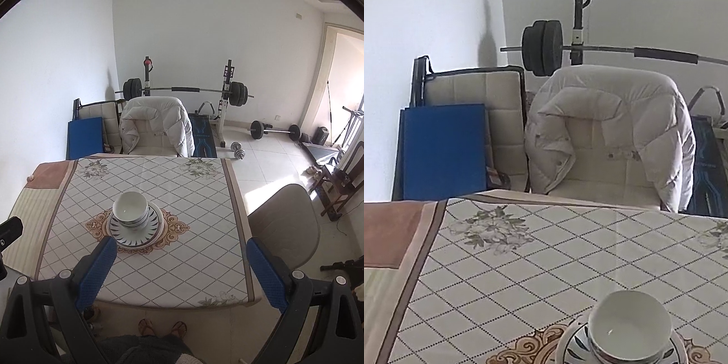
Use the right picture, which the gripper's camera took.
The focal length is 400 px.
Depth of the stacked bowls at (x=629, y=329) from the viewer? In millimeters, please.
480 mm, roughly.
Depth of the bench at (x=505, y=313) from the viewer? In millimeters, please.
645 mm, roughly.
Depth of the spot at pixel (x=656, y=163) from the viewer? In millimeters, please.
1253 mm, roughly.
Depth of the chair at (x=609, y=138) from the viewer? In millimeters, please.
1297 mm, roughly.
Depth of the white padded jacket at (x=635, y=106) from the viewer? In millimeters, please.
1227 mm, roughly.
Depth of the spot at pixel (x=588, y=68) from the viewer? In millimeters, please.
1257 mm, roughly.
